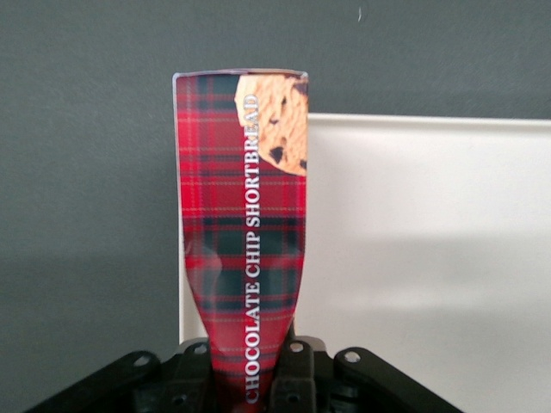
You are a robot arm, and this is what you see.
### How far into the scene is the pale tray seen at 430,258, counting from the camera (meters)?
about 0.217 m

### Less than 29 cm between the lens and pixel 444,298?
yes

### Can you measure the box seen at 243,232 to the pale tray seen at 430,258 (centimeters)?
about 15.9 cm

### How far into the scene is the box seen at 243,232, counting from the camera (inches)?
about 4.1 in

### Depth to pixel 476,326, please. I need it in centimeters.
about 22.1 cm

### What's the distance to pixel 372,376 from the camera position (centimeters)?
about 9.8 cm

